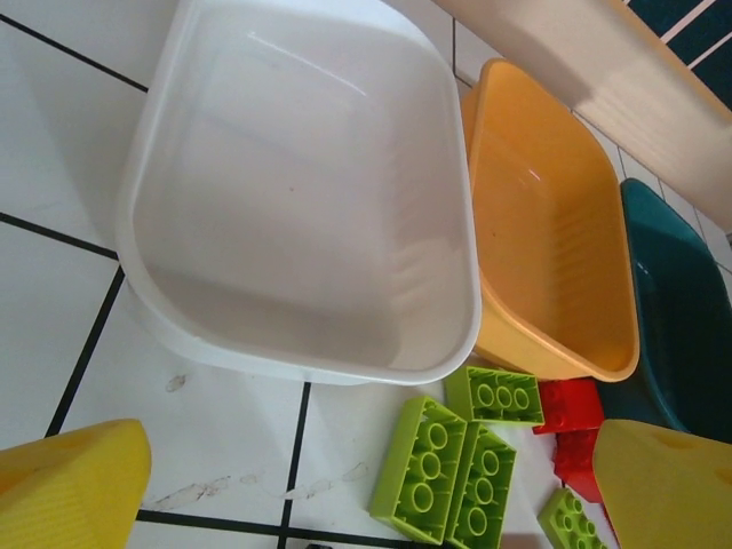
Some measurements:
What's the along-axis gap between the gripper tips and the white tray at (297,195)? Tell me briefly.
Answer:
19 cm along the approach axis.
how far left-right is the red brick relative to the hand
Tell me briefly.
Answer:
Maybe 13 cm right.
Left/right offset of the white tray with respect to the end effector? Tell me briefly.
Answer:
About 4 cm left.
Would moving the gripper 20 cm in its pointing direction leave it still before the red brick?
Answer:
No.
